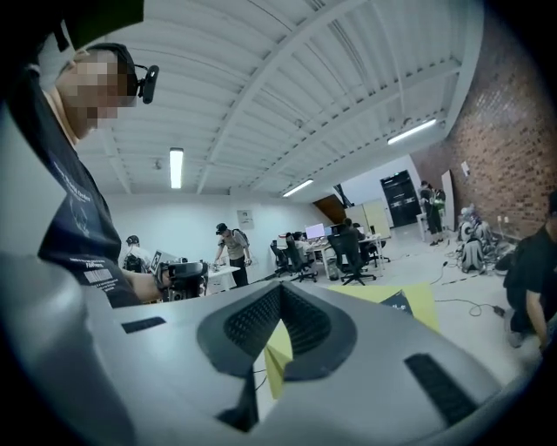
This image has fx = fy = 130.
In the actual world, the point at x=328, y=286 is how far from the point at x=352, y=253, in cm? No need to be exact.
93 centimetres
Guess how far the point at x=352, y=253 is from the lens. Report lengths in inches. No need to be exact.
76 inches
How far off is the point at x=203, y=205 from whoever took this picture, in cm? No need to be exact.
331 centimetres
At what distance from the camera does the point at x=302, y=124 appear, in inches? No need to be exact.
79 inches
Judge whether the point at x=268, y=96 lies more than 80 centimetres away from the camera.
Yes
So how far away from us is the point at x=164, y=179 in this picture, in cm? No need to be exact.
249 centimetres
